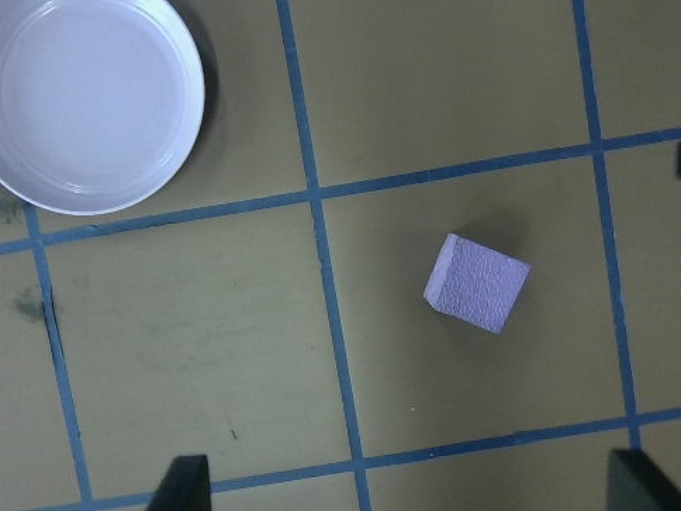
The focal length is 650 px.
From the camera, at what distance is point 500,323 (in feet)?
1.620

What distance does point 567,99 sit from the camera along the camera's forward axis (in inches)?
20.98

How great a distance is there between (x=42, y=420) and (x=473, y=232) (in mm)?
407

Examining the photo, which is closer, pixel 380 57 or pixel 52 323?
pixel 380 57

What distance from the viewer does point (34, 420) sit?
57.9 centimetres

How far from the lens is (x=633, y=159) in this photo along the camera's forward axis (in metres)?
0.537

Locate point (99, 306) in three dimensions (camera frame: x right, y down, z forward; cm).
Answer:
(-20.7, 4.3, 56.6)

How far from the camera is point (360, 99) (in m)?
0.539

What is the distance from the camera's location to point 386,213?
0.549 m

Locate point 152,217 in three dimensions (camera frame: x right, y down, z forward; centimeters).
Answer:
(-15.9, -3.2, 55.5)

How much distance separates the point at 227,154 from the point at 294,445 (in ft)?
0.846

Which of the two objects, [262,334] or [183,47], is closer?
[183,47]

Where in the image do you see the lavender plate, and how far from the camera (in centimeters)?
(82, 86), 54.1 centimeters

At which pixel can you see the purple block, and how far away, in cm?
(477, 285), 49.1 cm

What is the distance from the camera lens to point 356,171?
0.545 meters

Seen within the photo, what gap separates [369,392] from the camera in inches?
22.31

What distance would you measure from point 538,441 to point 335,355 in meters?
0.191

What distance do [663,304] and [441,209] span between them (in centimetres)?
20.7
